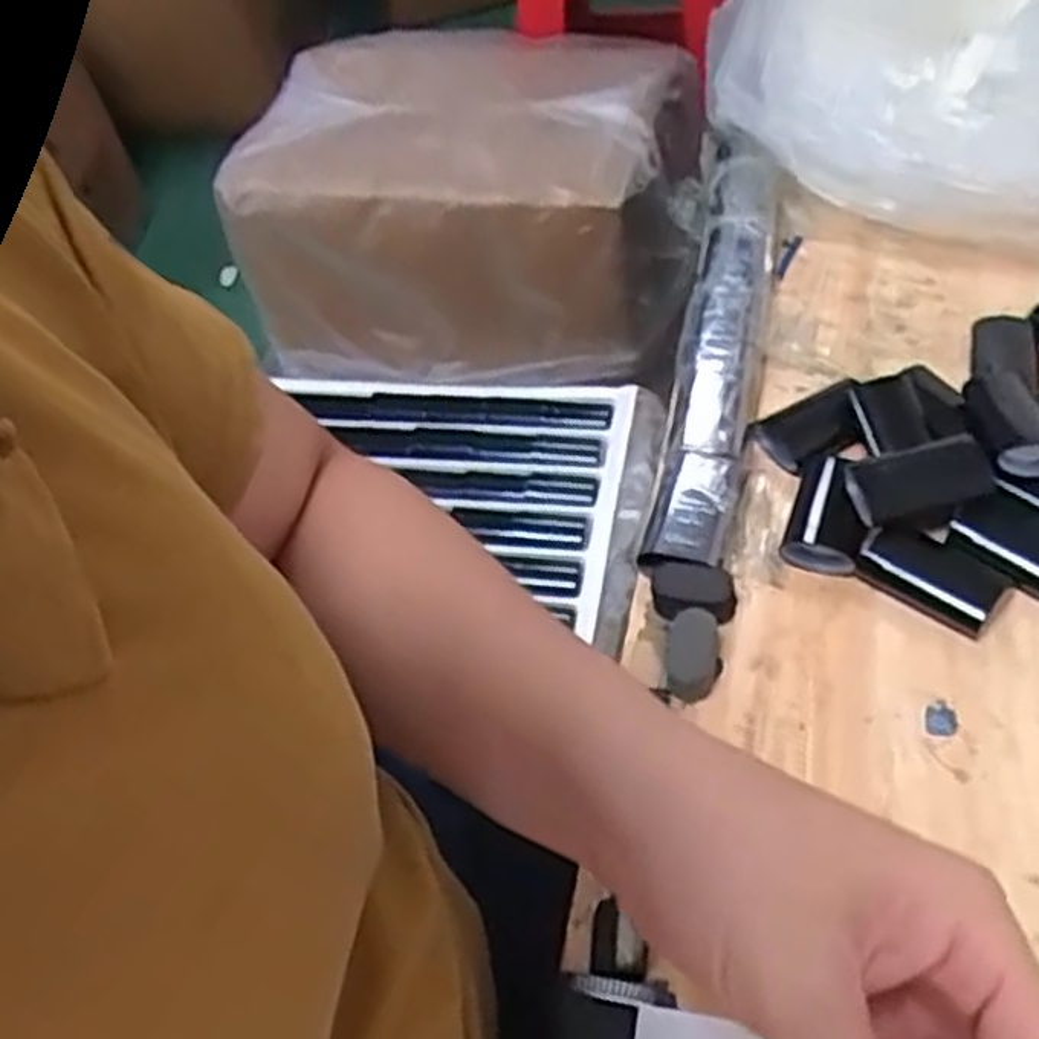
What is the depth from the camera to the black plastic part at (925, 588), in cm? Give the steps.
Edges: (865, 538), (996, 608)
Actual size across the line of sight ≈ 6.6 cm
Size in pixels = √((996 - 865)² + (608 - 538)²) = 149 px
Focal length ≈ 1040 px
Distance = focal length × actual size / size in pixels = 1040 × 6.6 / 149 = 46.1 cm
